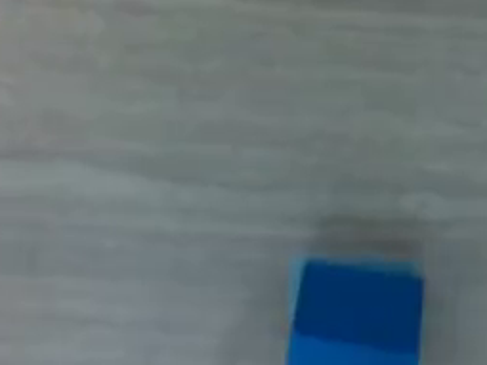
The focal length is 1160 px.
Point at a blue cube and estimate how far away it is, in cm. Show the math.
Location: (356, 350)
Edges: (290, 346), (419, 359)
Apparent span = sqrt((419 - 290)**2 + (359 - 346)**2) = 130 px
True span ~ 2.5 cm
Depth = focal length * true span / apparent span = 1160 * 2.5 / 130 = 22.3 cm
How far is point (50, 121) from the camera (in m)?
0.236
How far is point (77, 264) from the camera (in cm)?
25.1
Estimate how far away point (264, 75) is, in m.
0.228
